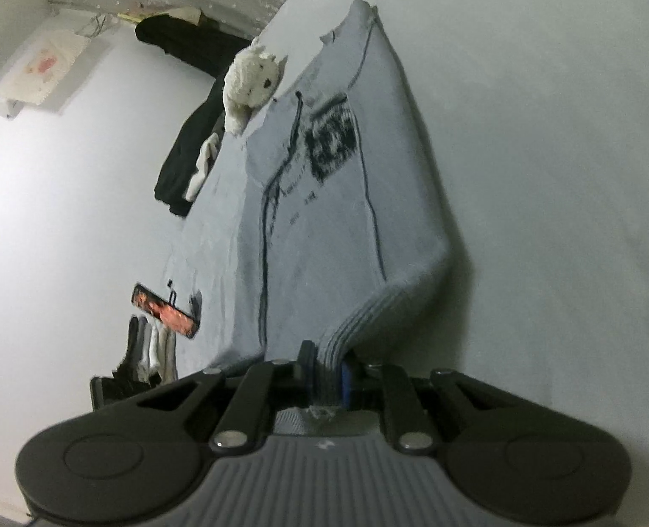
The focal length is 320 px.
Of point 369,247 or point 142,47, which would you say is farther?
point 142,47

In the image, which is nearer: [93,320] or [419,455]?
[419,455]

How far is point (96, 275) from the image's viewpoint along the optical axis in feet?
5.114

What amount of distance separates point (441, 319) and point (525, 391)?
6.1 cm

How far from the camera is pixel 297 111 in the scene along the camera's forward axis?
1.356 feet

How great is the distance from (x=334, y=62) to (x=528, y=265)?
35.5cm

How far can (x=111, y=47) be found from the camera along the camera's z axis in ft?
5.456

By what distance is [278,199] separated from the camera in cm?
38.1

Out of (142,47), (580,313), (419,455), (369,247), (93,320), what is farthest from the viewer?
(142,47)

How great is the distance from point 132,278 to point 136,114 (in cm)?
118.2

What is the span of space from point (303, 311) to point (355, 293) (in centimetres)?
6.8

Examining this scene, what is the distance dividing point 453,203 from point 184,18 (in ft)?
8.895

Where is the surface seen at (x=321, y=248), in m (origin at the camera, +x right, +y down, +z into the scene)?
(-0.003, -0.013, 0.268)

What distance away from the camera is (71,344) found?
4.600 feet

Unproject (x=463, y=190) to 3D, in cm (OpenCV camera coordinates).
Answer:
(8.0, -4.3, 16.7)

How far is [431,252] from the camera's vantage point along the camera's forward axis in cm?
16.7

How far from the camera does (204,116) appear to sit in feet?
3.246

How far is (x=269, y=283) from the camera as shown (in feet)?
1.131

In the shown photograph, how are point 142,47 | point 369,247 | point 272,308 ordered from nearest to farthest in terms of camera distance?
point 369,247, point 272,308, point 142,47

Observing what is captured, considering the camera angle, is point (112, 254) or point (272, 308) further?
point (112, 254)

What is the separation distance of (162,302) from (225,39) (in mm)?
2440

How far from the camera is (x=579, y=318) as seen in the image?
0.098 metres

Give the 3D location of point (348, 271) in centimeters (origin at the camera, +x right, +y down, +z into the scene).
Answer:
(1.8, 0.6, 23.0)
